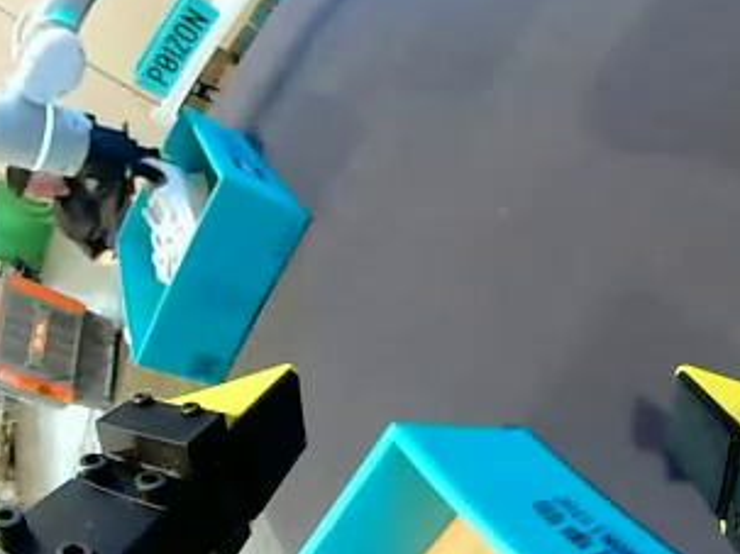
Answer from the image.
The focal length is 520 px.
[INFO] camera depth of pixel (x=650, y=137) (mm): 363
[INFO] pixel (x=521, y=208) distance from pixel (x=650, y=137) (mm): 132
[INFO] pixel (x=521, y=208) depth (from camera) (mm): 445
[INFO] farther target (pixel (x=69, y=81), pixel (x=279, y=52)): pixel (x=279, y=52)
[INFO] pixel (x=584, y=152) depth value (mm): 407
